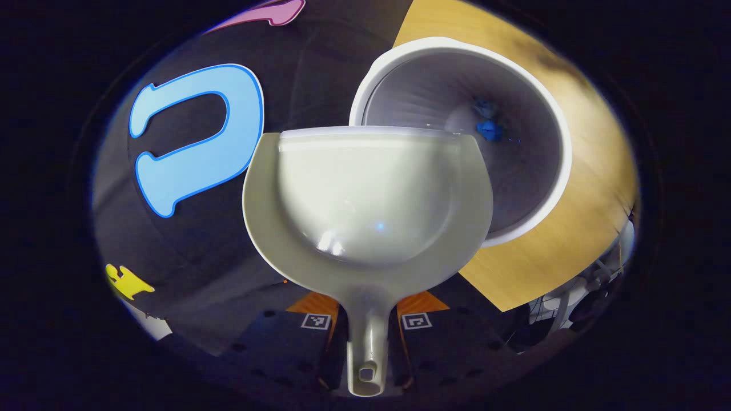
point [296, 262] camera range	12.9 centimetres
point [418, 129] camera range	14.7 centimetres
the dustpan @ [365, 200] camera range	15.3 centimetres
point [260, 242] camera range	12.0 centimetres
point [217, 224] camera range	35.8 centimetres
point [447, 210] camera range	15.1 centimetres
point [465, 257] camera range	11.2 centimetres
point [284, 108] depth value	31.1 centimetres
